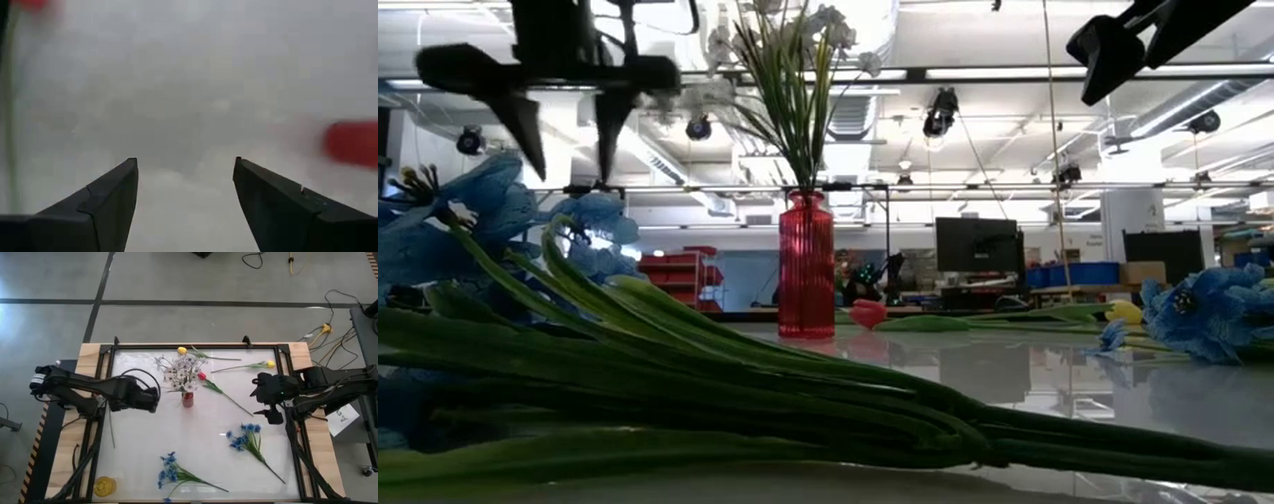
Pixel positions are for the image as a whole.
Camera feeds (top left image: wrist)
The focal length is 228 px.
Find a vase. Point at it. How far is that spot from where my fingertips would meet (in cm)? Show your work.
Where the fingertips would meet: pixel (188, 168), depth ≈ 11.0 cm
Vase: pixel (357, 143), depth ≈ 21.9 cm
Forward = object depth - fingertip depth = 21.9 - 11.0 = 10.9 cm
Right of the fingertips ≈ 17.6 cm
Down from the fingertips ≈ -0.4 cm
Total distance = √(forward² + right² + down²) = √(10.9² + 17.6² + (-0.4)²) = 20.7 cm
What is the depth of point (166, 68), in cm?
24.3
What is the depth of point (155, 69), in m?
0.243
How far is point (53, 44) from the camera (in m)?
0.235
